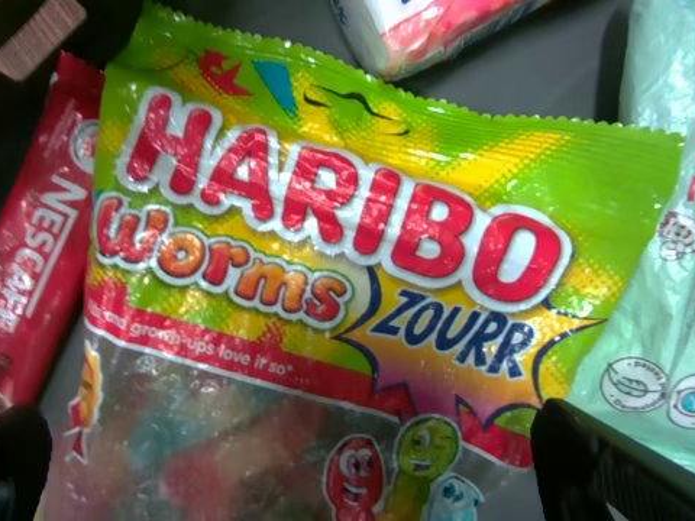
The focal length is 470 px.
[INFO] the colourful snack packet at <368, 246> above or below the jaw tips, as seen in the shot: Above.
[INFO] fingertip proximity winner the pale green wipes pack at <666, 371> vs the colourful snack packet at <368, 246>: The colourful snack packet.
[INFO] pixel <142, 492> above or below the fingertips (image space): Below.
